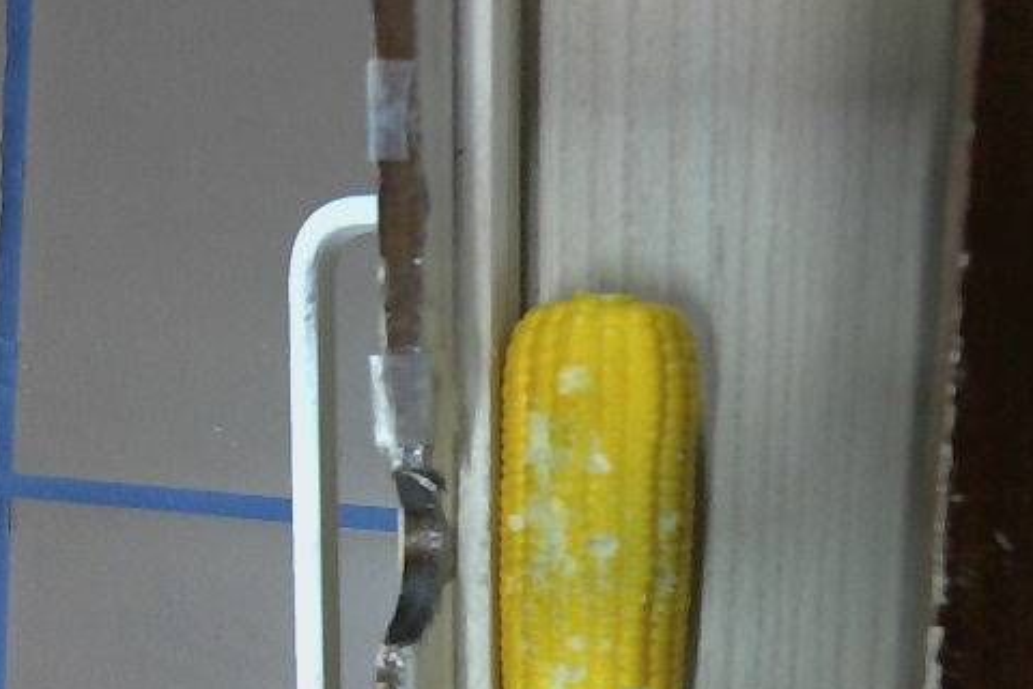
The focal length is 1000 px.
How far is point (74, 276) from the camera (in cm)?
40.8
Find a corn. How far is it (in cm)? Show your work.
Pixel: (601, 377)
Edges: (501, 631), (686, 637)
Size in the image = √((686 − 501)² + (637 − 631)²) = 185 px
True size ≈ 4.3 cm
Depth = focal length × true size ÷ size in the image = 1000 × 4.3 ÷ 185 = 23.2 cm
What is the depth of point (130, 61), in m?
0.40
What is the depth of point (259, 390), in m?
0.41
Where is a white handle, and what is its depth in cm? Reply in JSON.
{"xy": [343, 220], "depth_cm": 25.0}
